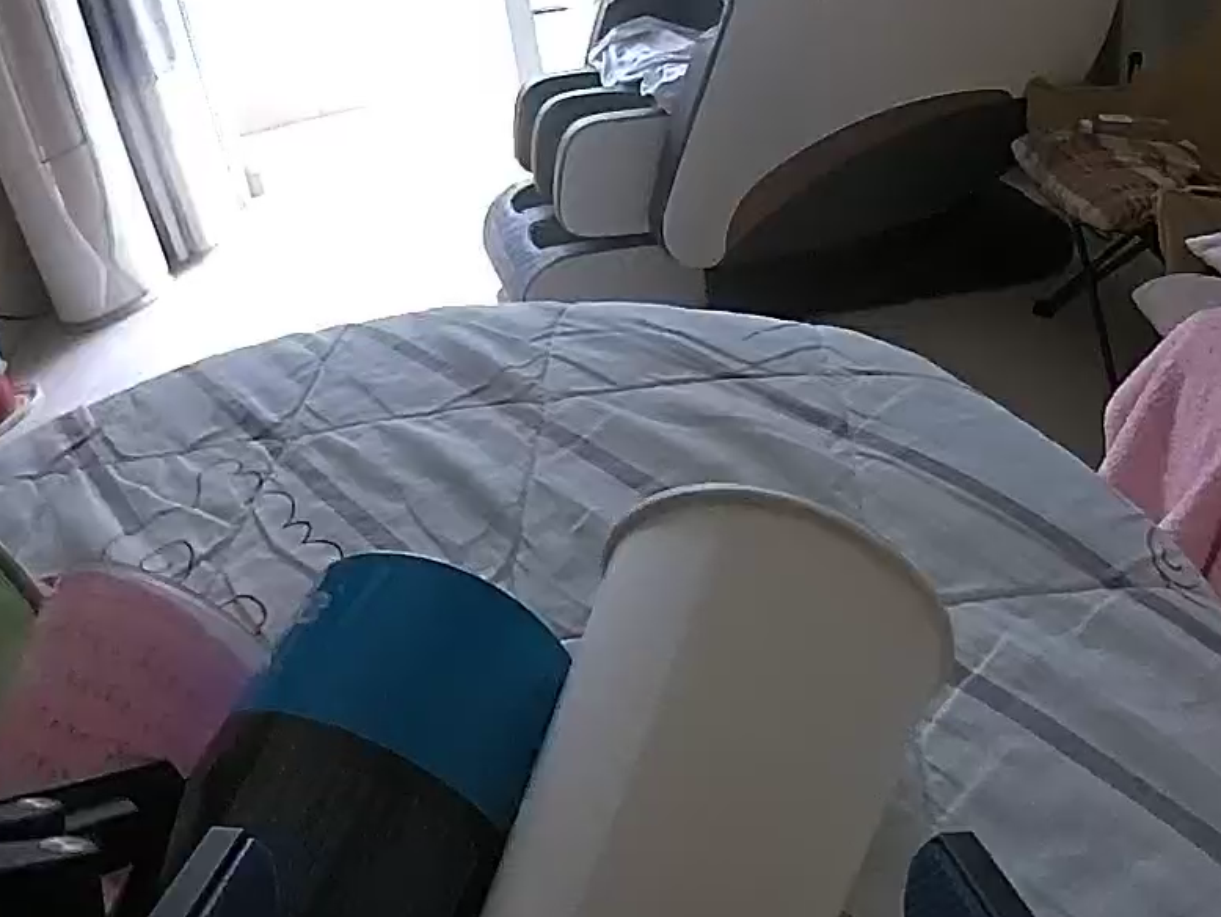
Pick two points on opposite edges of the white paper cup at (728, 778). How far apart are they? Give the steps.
Actual size ≈ 5.8 cm
Endpoints: (559, 707), (871, 839)
Size in the image = √((871 − 559)² + (839 − 707)²) = 339 px
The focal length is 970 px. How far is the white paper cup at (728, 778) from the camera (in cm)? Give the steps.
Depth = focal length × actual size ÷ size in the image = 970 × 5.8 ÷ 339 = 16.6 cm
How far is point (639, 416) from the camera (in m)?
0.310
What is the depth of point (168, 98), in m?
2.271
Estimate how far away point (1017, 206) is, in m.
1.600
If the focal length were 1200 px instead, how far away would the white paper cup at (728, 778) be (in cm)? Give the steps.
Depth = focal length × actual size ÷ size in the image = 1200 × 5.8 ÷ 339 = 20.5 cm
